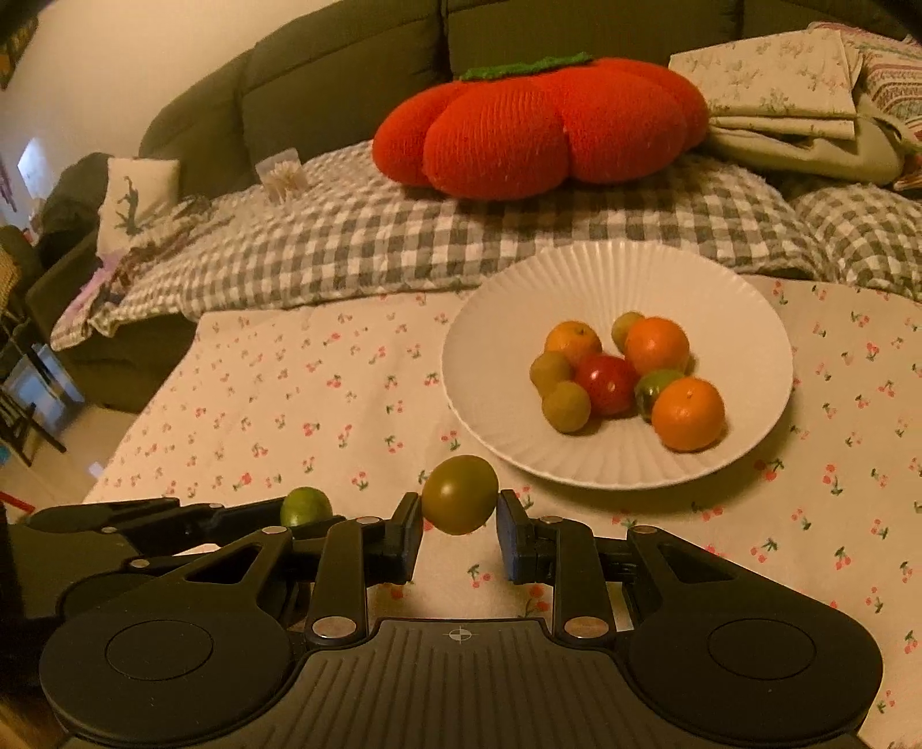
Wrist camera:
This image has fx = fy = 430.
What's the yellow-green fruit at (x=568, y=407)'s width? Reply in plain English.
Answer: Maybe 2.4 centimeters.
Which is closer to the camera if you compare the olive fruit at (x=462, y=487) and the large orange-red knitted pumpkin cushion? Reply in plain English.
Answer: The closer one is the olive fruit.
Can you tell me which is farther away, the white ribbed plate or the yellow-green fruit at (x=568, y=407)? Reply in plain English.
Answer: the white ribbed plate
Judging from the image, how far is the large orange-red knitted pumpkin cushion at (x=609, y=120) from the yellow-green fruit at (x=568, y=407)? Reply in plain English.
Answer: 24.2 centimeters
